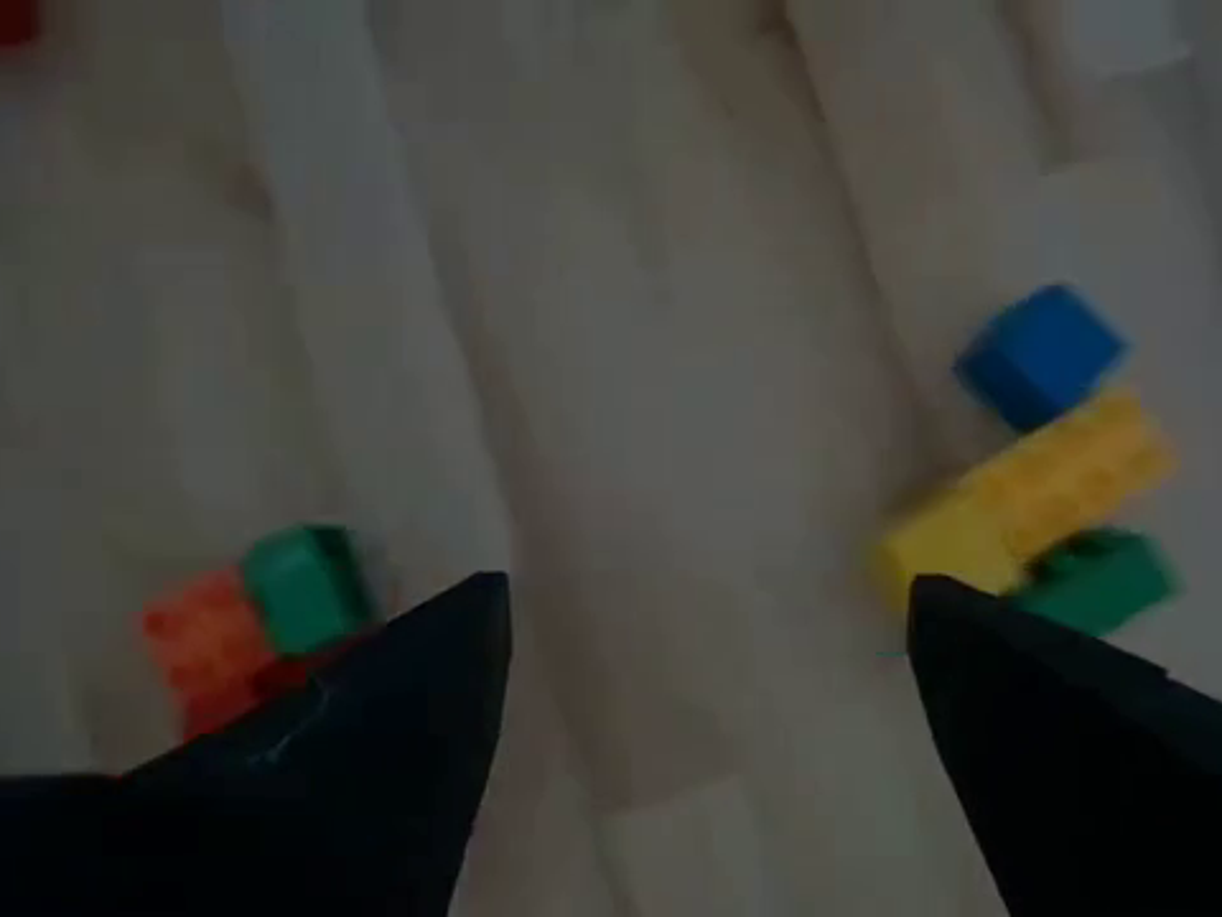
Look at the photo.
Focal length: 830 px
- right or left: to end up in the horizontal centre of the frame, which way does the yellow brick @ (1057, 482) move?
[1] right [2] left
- 2
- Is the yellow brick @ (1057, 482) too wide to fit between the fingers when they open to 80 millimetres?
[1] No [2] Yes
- 1
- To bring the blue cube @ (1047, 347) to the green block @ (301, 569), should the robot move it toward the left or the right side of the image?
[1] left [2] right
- 1
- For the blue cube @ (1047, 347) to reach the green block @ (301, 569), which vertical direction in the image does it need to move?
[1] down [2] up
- 1
